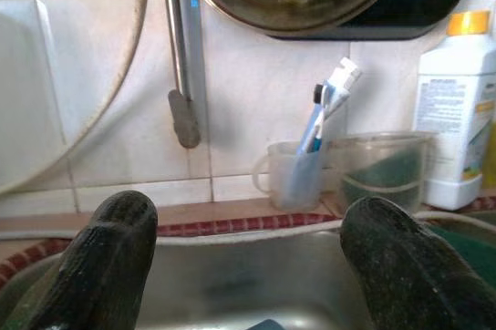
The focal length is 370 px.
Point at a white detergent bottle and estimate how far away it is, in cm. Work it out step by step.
Position in the image: (459, 72)
Endpoints: (433, 205), (473, 11)
Size in the image = sqrt((473 - 433)**2 + (205 - 11)**2) = 198 px
Actual size ~ 22.0 cm
Depth = focal length * actual size / size in the image = 370 * 22.0 / 198 = 41.1 cm
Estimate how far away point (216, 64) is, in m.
0.455
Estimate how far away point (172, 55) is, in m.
0.421
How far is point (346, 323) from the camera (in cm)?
43.1
